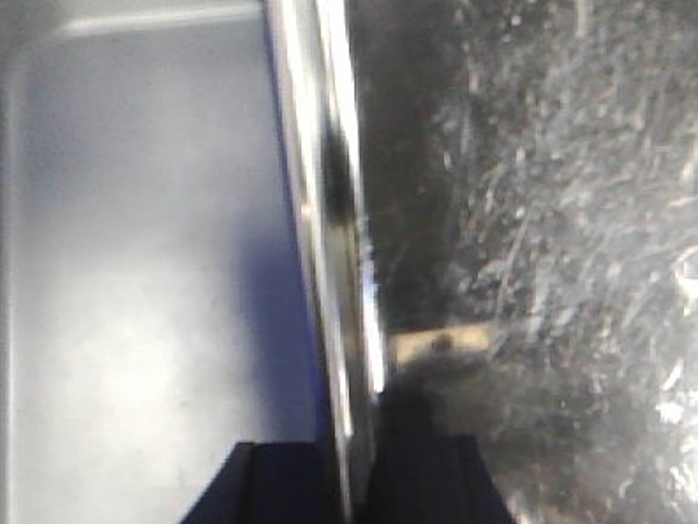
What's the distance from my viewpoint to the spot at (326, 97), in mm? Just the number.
141
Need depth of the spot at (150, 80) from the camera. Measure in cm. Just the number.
25.6
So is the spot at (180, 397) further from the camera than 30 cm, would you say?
no
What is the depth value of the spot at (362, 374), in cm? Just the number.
12.8
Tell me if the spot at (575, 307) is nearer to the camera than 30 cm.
yes
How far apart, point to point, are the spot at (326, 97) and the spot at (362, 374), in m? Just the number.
0.046
